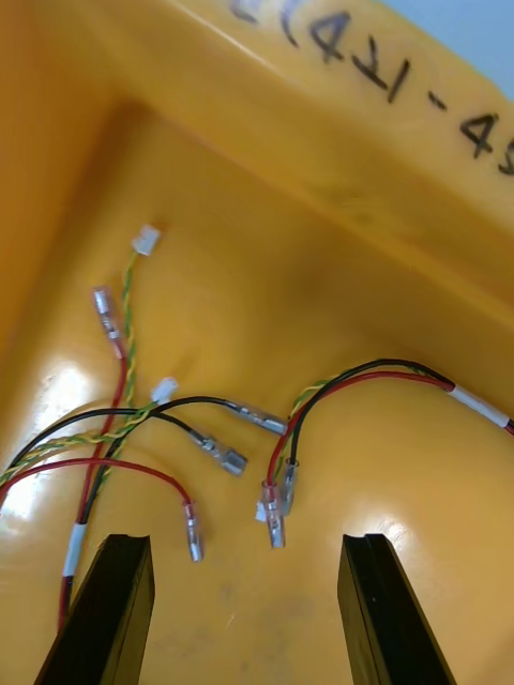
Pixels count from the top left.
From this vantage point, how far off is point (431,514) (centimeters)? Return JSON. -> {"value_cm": 15.8}
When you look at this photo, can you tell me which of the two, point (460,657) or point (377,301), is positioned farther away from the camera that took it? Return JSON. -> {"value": "point (460,657)"}
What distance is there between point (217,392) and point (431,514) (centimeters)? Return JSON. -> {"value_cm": 9.4}
